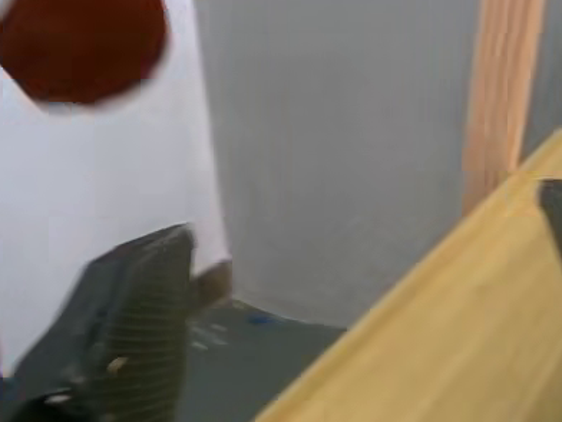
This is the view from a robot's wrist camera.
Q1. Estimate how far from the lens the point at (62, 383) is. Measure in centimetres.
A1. 7.0 centimetres

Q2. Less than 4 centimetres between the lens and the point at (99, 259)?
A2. no

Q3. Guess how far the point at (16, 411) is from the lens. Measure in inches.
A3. 2.7 inches

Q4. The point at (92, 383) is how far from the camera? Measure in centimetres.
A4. 7.2 centimetres

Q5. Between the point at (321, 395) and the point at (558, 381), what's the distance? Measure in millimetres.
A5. 117 millimetres

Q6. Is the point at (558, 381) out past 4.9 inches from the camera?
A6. yes

